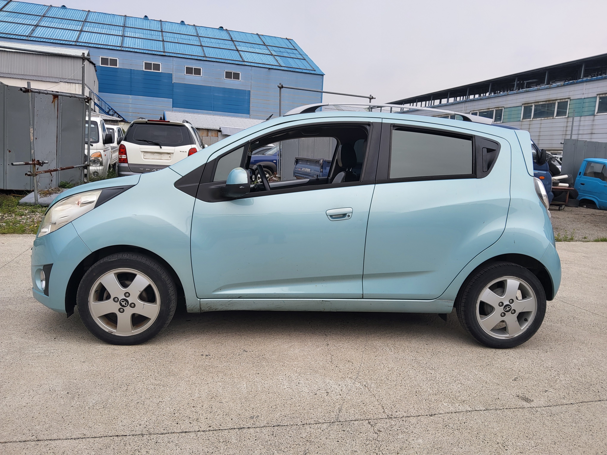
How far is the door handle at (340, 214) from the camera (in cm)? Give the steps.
Edge pixels: (326, 214), (352, 211)
True span: about 15.9 cm
Span in pixels = sqrt((352 - 326)^2 + (214 - 211)^2) = 26 px
Focal length: about 460 px
Distance from the camera = focal length * true span / span in pixels = 460 * 15.9 / 26 = 281.3 cm
